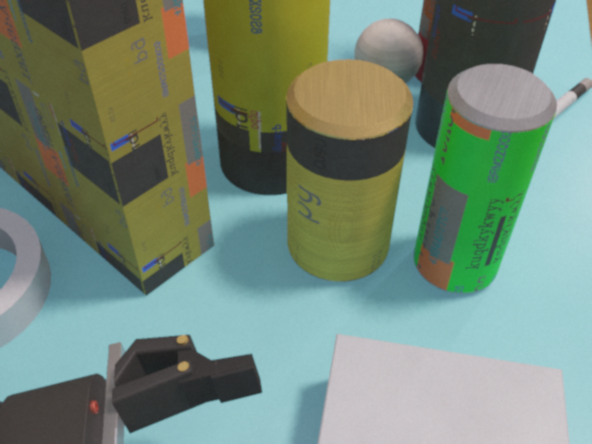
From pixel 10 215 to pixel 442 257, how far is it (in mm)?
267

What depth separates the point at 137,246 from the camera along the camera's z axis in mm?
372

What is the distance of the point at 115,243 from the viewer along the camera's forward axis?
0.390 meters

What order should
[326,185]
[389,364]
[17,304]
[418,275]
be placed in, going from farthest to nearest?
[418,275]
[17,304]
[326,185]
[389,364]

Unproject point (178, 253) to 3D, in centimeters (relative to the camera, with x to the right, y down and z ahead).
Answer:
(-7.2, 1.9, 40.6)

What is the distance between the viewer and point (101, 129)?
310 millimetres

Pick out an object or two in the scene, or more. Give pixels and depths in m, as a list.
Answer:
- ball (391, 47): 0.509 m

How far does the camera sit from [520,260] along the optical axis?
0.425 meters

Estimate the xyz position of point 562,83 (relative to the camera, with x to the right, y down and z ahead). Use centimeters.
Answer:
(22.4, -11.6, 55.7)

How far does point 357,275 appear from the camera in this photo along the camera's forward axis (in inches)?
15.96

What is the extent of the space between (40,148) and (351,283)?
20.3cm

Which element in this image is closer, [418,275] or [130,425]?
[130,425]

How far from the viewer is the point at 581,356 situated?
0.377 meters

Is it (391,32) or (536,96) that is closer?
(536,96)

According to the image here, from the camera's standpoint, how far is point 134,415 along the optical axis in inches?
10.73

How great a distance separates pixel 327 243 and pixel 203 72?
24.9 cm

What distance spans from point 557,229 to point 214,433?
0.261 metres

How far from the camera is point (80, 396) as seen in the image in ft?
0.846
